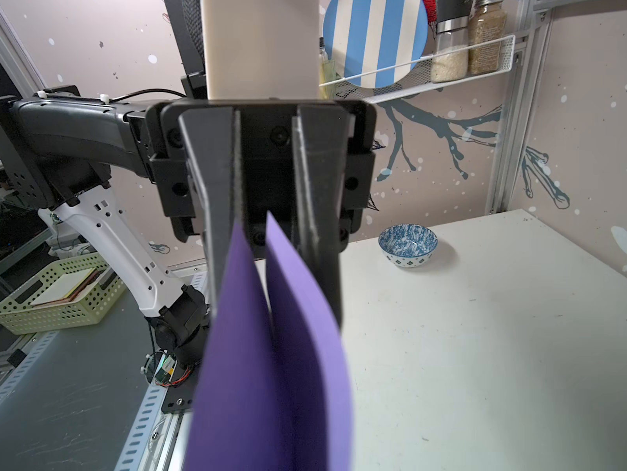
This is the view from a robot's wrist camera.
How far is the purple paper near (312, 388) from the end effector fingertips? Around 2.0 inches to the purple paper near (312, 388).
